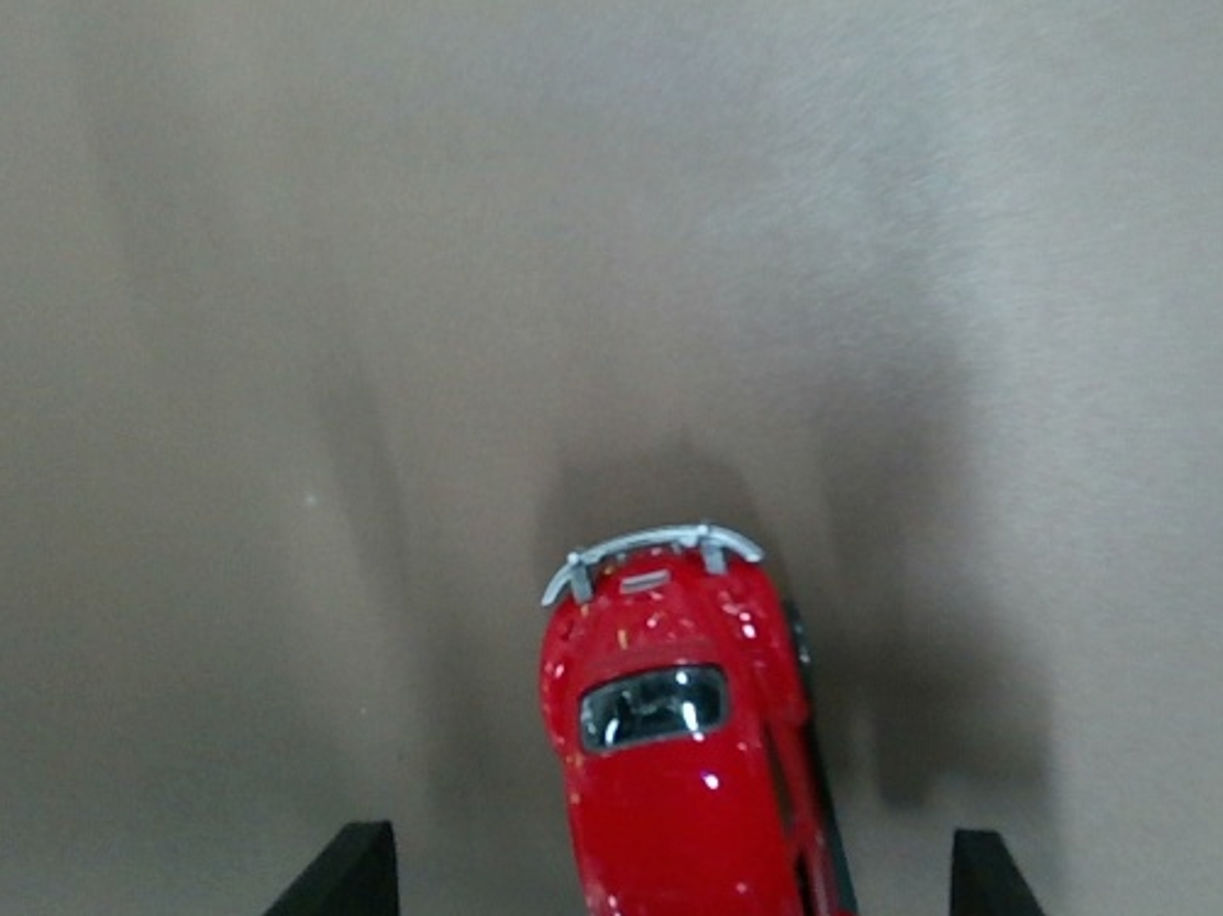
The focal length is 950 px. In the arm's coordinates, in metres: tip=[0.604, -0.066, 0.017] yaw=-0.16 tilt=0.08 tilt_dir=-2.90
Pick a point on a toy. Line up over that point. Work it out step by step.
Toy: pixel (694, 824)
Going straight down, the gripper lands at: (683, 853)
Gap right in the picture ≈ 0.006 m
Gap up in the picture ≈ 0.019 m
Picture right, in the arm's axes = (cos(yaw), sin(yaw)) = (cos(-0.16), sin(-0.16)) = (0.987, -0.159)
Picture up, in the arm's axes = (-sin(yaw), cos(yaw)) = (0.159, 0.987)
Move = gap right × picture right + gap up × picture up = 0.006 × (0.987, -0.159) + 0.019 × (0.159, 0.987) = (0.009, 0.018) m
New position = tip + move = (0.604, -0.066) + (0.009, 0.018) = (0.613, -0.048) m
Length of the move = √(0.009² + 0.018²) = 0.02012 m
Lined up before moving (within 0.02 m)? 0.02012 ≥ 0.02, so no
